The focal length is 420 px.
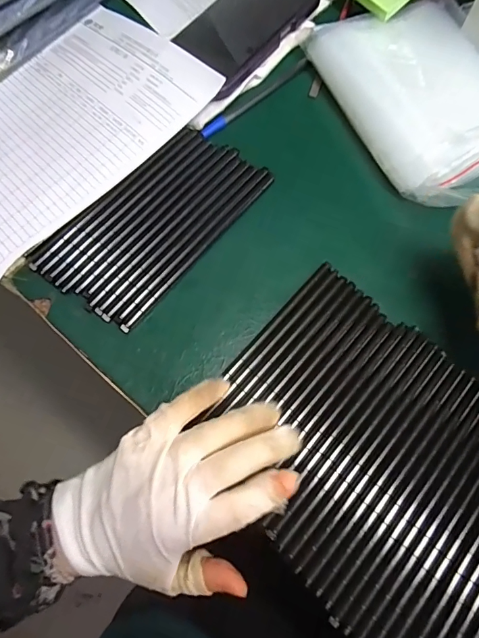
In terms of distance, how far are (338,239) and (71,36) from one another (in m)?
0.332

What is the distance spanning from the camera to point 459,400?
287 mm

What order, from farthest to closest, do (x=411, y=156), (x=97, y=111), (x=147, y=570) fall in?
(x=97, y=111) → (x=411, y=156) → (x=147, y=570)

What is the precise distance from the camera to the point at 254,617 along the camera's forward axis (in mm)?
375

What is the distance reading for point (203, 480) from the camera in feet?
0.763

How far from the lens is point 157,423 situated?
0.838 feet

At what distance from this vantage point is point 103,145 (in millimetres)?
355

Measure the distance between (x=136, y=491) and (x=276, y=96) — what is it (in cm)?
34.9

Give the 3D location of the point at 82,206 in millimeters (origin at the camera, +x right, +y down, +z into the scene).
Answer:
(-126, -90, 336)

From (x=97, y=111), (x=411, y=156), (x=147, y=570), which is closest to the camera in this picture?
(x=147, y=570)

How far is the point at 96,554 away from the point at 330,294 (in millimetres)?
230

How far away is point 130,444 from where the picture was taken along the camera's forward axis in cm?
25.6

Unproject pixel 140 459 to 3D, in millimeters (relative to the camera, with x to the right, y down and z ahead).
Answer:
(-58, 84, 247)

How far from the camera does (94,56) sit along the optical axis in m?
0.402

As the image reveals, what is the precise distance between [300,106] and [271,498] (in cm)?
33.5

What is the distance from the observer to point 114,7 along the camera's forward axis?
0.439 m

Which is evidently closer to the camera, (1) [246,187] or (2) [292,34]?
(1) [246,187]

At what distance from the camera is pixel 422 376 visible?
0.959ft

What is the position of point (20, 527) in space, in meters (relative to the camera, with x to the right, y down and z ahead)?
(-0.131, 0.126, 0.250)

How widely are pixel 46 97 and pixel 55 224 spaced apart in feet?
0.474

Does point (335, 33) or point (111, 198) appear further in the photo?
point (335, 33)

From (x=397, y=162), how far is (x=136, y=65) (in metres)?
0.245
